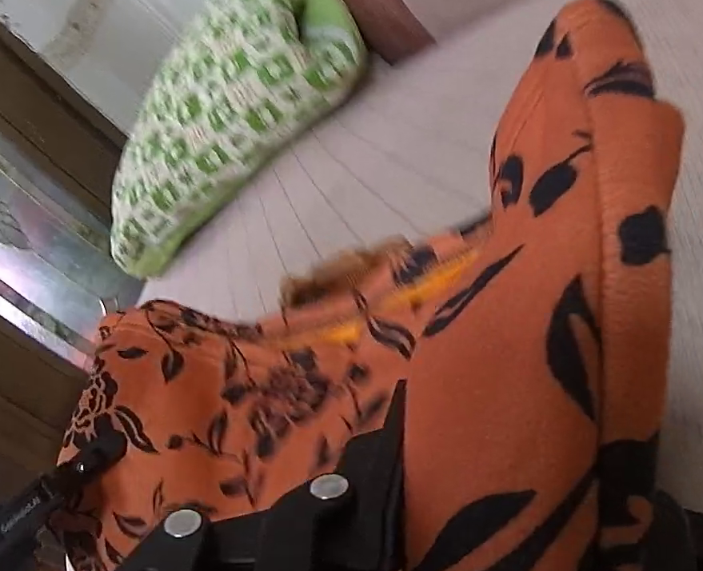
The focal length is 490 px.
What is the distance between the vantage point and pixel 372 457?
89 millimetres

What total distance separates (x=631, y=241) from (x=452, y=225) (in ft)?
0.786

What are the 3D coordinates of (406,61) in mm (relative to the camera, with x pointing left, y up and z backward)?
(-58, 273, -554)

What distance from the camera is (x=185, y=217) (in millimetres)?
664

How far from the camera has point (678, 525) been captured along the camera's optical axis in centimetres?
5.9

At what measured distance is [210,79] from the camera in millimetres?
570

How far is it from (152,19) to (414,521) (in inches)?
48.98

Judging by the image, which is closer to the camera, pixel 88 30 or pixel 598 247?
pixel 598 247

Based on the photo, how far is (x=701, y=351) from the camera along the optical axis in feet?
0.476

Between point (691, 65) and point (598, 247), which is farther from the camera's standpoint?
point (691, 65)

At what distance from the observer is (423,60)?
0.515 meters

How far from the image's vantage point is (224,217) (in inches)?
26.82

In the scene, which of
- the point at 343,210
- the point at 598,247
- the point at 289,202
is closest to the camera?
the point at 598,247

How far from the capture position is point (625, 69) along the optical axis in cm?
6.7

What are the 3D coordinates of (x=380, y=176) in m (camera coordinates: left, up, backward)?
(-0.023, 0.091, -0.406)

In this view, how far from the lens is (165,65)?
678 mm

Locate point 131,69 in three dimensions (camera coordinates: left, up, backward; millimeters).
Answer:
(623, 551, -1140)

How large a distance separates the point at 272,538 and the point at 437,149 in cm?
33.6

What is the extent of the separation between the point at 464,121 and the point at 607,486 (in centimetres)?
34.4

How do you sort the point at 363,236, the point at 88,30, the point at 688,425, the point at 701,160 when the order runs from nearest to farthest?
the point at 688,425 < the point at 701,160 < the point at 363,236 < the point at 88,30

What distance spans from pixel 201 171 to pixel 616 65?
0.609 m

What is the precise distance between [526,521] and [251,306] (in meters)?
0.400

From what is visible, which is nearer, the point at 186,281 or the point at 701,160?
the point at 701,160
